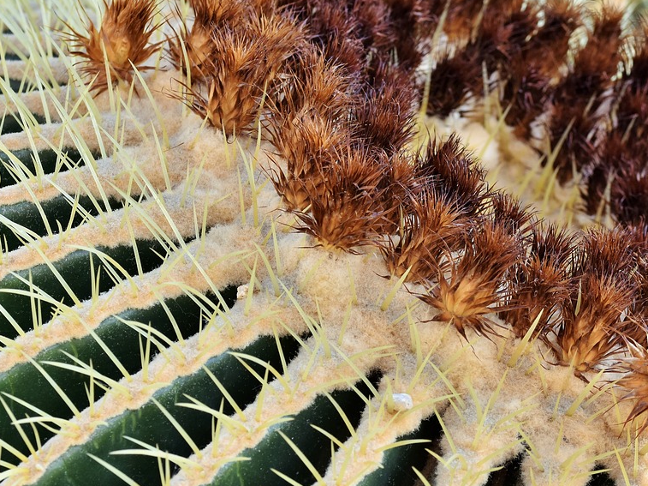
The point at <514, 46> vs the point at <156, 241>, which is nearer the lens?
point at <156, 241>

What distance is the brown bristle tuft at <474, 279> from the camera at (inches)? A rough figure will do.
16

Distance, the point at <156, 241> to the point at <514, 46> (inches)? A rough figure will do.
7

